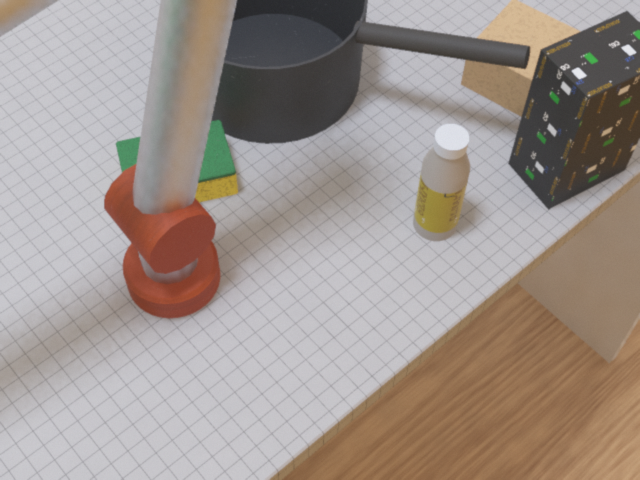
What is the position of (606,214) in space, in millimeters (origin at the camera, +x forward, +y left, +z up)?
(1508, -459, 41)

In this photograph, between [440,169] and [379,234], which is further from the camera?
[379,234]

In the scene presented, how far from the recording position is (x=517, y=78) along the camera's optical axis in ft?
3.21

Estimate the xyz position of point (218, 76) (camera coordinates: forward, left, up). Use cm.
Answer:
(69.3, 7.5, 12.0)

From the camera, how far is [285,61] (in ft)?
3.45

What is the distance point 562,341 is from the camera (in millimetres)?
1771

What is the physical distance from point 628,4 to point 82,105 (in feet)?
2.11

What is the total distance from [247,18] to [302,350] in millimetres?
430

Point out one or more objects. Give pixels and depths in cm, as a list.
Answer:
- bottle (442, 184): 84.9 cm
- pot (324, 78): 93.1 cm

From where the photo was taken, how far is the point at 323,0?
1053 millimetres

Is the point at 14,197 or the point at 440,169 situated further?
the point at 14,197

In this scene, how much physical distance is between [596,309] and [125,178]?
1.12 metres

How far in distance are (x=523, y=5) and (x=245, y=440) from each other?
0.56 meters

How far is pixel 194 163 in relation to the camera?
74.5 centimetres

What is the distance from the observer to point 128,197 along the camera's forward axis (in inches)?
30.99

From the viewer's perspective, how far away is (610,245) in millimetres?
1545

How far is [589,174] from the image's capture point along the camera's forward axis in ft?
3.07

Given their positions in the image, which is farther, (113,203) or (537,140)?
(537,140)
